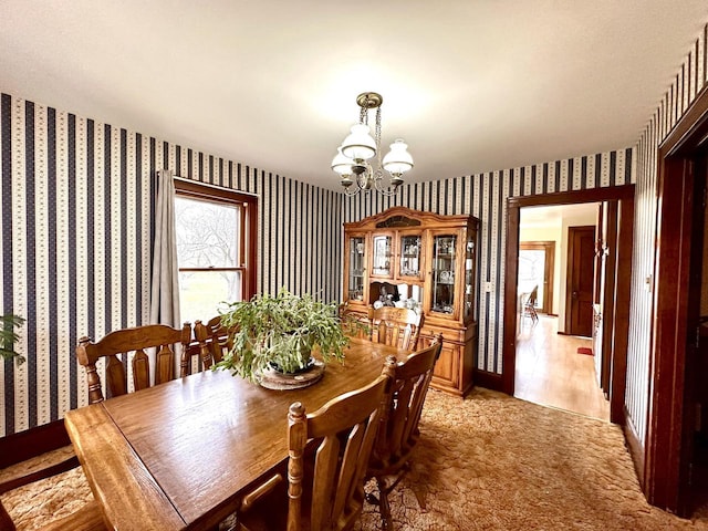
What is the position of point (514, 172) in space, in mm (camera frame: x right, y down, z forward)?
(1685, -978, 3234)

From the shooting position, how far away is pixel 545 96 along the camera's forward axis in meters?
1.84

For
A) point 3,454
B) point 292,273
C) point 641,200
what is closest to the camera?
point 3,454

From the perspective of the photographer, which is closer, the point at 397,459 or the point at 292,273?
the point at 397,459

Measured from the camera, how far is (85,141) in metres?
2.28

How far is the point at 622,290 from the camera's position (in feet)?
8.73

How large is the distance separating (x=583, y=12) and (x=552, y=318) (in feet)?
26.1

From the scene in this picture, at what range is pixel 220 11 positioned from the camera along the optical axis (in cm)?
127

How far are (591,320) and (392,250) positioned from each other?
4.47 m

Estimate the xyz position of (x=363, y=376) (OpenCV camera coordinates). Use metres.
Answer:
(0.05, 0.61, 1.70)

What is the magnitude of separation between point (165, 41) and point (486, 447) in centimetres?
317

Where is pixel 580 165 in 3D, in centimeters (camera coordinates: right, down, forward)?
(212, -94, 289)

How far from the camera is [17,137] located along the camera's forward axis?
2.01m

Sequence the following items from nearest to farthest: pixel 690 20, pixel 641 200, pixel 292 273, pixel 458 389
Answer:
pixel 690 20 < pixel 641 200 < pixel 458 389 < pixel 292 273

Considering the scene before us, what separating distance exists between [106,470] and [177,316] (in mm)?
1912

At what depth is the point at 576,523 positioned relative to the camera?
1.66 meters

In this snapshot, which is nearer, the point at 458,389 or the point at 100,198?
the point at 100,198

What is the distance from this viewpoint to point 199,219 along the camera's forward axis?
10.2ft

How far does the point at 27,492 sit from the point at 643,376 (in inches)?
155

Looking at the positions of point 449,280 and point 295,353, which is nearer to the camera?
point 295,353

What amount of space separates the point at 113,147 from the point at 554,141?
351 cm

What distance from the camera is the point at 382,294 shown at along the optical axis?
13.0 ft

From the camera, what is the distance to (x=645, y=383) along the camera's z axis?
202 centimetres
